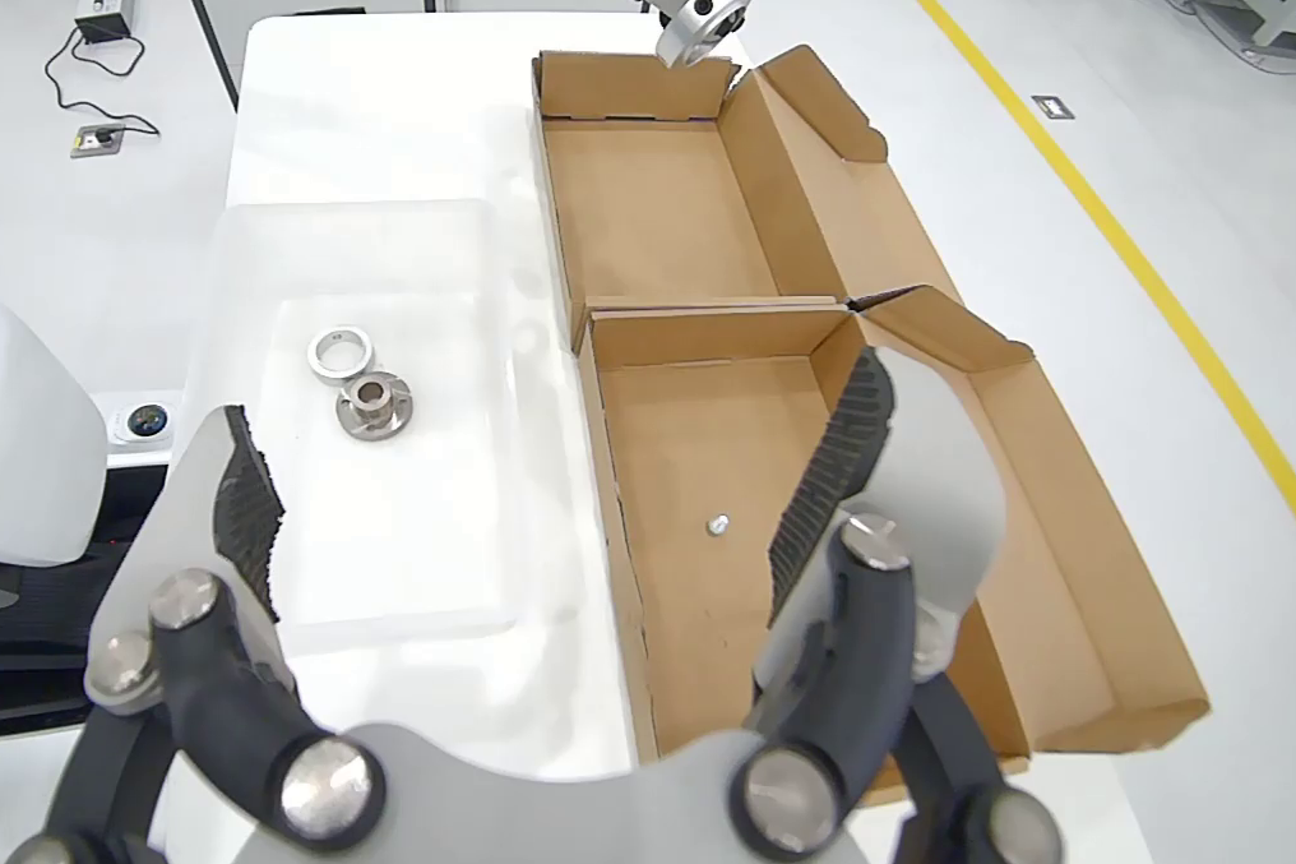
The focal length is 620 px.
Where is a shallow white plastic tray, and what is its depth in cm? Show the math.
Location: (399, 540)
Endpoints: (335, 203), (356, 644)
Apparent size = √((356 - 335)² + (644 - 203)²) = 441 px
Physical size ≈ 30.6 cm
Distance = focal length · physical size / apparent size = 620 · 30.6 / 441 = 43.0 cm
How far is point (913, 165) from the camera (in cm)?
181.9
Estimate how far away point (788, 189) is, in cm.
56.9
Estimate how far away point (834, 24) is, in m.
2.20
